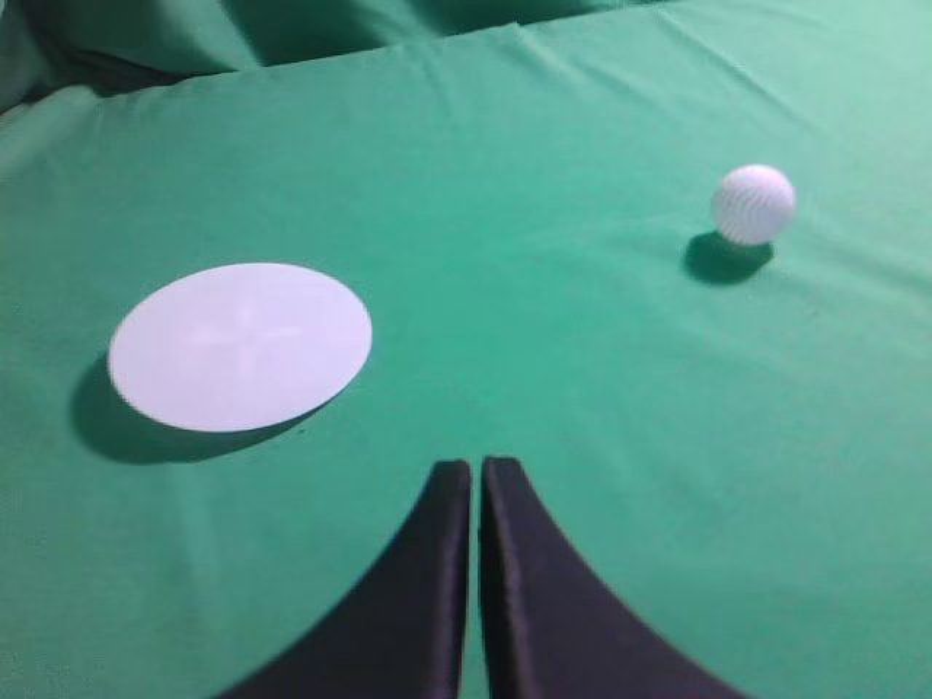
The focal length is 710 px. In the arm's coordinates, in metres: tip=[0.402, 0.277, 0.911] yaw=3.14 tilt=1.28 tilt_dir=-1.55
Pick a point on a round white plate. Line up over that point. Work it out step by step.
Round white plate: at (235, 348)
Going straight down, the gripper lands: below the image
Offset right in the image ≈ -0.120 m
Offset up in the image ≈ 0.184 m
Image right, in the arm's axes = (cos(yaw), sin(yaw)) = (cos(3.14), sin(3.14)) = (-1.000, 0.002)
Image up, in the arm's axes = (-sin(yaw), cos(yaw)) = (-0.002, -1.000)
Move = offset right × image right + offset up × image up = -0.120 × (-1.000, 0.002) + 0.184 × (-0.002, -1.000) = (0.120, -0.184) m
New position = tip + move = (0.402, 0.277) + (0.120, -0.184) = (0.522, 0.093) m
Length of the move = √(0.120² + (-0.184)²) = 0.220 m
Lined up before the move (within 0.02 m)? 0.220 ≥ 0.02, so no
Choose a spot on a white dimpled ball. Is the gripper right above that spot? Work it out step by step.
White dimpled ball: at (755, 197)
Going straight down, the gripper lands: below the image
Offset right in the image ≈ 0.132 m
Offset up in the image ≈ 0.242 m
Image right, in the arm's axes = (cos(yaw), sin(yaw)) = (cos(3.14), sin(3.14)) = (-1.000, 0.002)
Image up, in the arm's axes = (-sin(yaw), cos(yaw)) = (-0.002, -1.000)
Move = offset right × image right + offset up × image up = 0.132 × (-1.000, 0.002) + 0.242 × (-0.002, -1.000) = (-0.132, -0.242) m
New position = tip + move = (0.402, 0.277) + (-0.132, -0.242) = (0.270, 0.035) m
Length of the move = √((-0.132)² + (-0.242)²) = 0.276 m
Lined up (within 0.02 m)? 0.276 ≥ 0.02, so no
